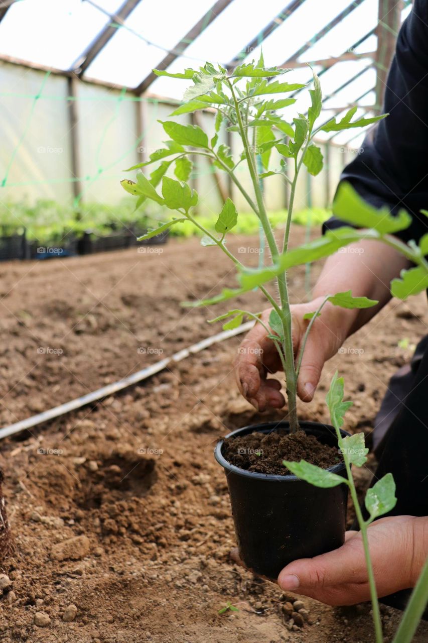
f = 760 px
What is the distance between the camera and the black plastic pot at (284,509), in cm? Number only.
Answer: 61.6
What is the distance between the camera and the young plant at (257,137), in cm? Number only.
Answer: 65.6
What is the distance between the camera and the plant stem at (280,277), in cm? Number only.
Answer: 61.1
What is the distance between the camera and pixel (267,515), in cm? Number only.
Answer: 62.3
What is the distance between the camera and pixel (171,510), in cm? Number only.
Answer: 84.3
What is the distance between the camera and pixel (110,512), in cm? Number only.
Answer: 82.9
